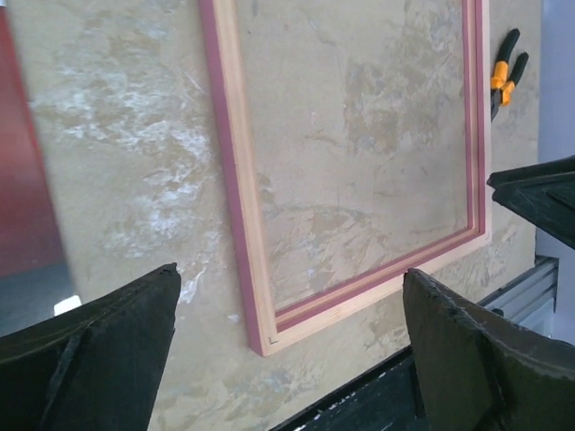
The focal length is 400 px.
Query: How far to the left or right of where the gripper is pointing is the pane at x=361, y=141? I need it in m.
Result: Around 0.052 m to the right.
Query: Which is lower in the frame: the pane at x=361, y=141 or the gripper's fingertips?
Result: In the frame, the gripper's fingertips appear lower than the pane at x=361, y=141.
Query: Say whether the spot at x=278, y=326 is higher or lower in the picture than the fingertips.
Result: In the picture, the spot at x=278, y=326 appears lower than the fingertips.
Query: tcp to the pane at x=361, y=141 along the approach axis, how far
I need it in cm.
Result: Around 21.0 cm to go.
